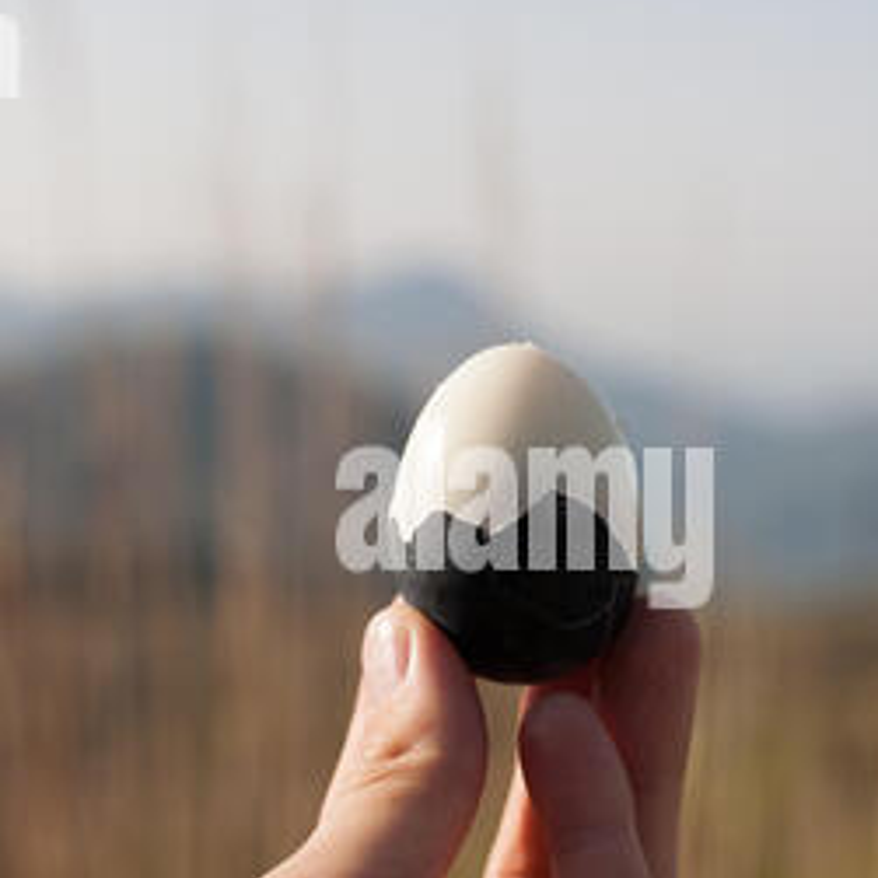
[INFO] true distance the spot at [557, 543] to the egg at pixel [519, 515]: 8 millimetres
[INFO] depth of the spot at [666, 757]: 431 millimetres
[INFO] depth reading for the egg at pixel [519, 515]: 404 millimetres
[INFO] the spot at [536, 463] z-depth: 404 millimetres
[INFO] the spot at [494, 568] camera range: 403 millimetres
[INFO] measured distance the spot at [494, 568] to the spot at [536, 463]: 19 millimetres
